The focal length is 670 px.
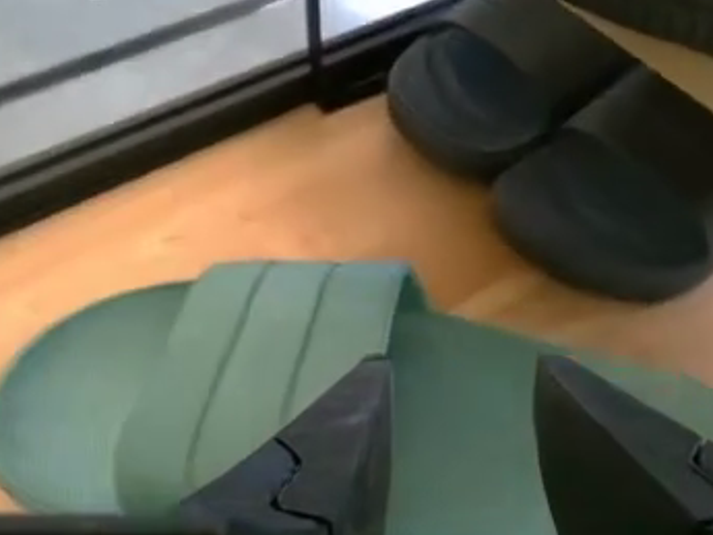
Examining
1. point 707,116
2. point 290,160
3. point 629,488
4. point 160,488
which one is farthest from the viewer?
point 290,160

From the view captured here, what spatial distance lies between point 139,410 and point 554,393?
149mm

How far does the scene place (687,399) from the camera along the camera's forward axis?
248mm

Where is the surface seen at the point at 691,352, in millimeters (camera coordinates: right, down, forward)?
(143, 36, 277)

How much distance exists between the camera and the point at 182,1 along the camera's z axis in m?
1.973

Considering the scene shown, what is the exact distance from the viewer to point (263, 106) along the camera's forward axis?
1.133 feet

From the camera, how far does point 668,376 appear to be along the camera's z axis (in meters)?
0.256

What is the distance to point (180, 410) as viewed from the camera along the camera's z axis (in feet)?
0.660

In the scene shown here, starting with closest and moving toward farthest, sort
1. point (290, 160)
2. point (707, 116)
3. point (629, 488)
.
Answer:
point (629, 488)
point (707, 116)
point (290, 160)

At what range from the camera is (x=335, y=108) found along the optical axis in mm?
358

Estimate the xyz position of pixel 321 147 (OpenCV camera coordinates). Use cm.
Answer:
(-1.8, -6.1, 34.2)

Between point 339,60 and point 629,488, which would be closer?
point 629,488

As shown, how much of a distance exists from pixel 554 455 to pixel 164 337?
0.598 feet

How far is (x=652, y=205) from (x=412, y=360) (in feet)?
0.440

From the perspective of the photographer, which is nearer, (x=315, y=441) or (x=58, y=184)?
(x=315, y=441)

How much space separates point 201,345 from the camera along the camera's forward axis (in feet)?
0.701

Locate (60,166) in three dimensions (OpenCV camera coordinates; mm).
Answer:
(-132, -45, 304)

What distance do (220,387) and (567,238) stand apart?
16.2cm

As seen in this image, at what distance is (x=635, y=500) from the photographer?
69mm

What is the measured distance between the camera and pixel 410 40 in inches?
14.64

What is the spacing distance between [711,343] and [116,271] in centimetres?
25.7

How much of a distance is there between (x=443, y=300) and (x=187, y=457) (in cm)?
13.5

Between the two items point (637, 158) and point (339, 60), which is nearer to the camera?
point (637, 158)
